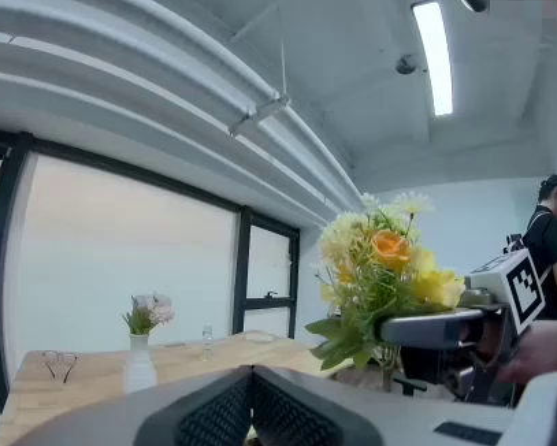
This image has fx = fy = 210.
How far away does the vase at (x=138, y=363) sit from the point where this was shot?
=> Its depth is about 38.3 centimetres.
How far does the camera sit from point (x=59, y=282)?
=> Roughly 70.3 centimetres from the viewpoint.
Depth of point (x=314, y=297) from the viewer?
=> 221.5 centimetres or so.
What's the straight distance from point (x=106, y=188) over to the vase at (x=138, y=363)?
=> About 109.9 centimetres.
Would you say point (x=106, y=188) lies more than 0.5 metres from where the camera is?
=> Yes.
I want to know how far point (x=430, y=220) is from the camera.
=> It's roughly 226.6 centimetres from the lens.
